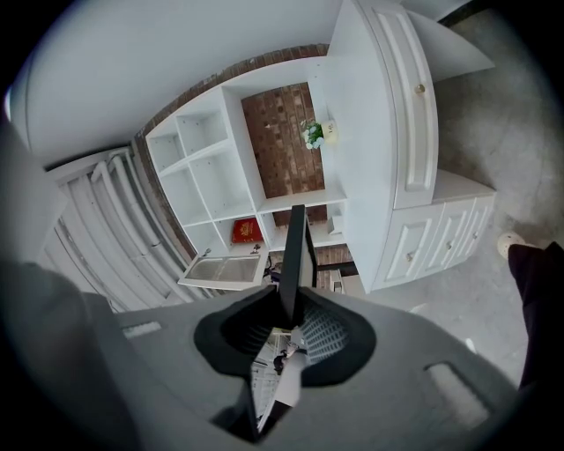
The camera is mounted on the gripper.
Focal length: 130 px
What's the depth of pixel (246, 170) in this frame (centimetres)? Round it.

70 cm.

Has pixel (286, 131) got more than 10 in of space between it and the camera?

Yes.

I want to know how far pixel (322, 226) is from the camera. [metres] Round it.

1.01 m.

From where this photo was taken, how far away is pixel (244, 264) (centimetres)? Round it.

84 cm.

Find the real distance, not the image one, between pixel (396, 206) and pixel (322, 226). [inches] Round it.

28 in.

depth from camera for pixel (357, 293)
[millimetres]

1094 mm.

